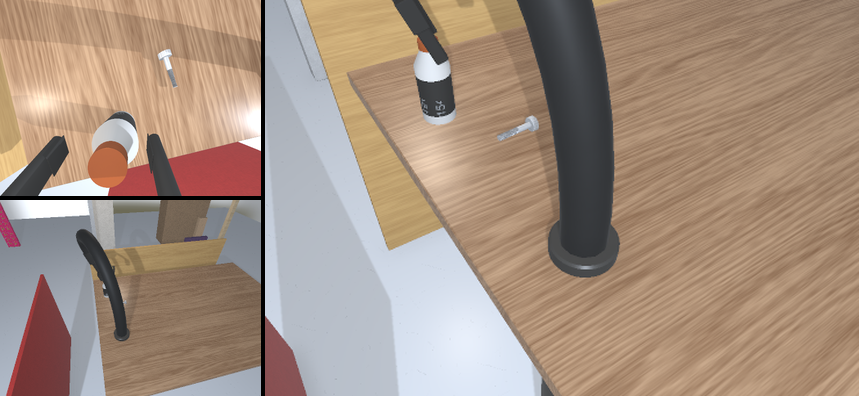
1. Between the bolt at column 165, row 57 and the bottle at column 111, row 152, which is nearer the lens?
The bottle.
2. Between the surface at column 37, row 25 and the surface at column 246, row 149, which is nearer the lens?
The surface at column 37, row 25.
3. Between the surface at column 211, row 162 and the surface at column 44, row 12, which is nearer the lens?
The surface at column 44, row 12.
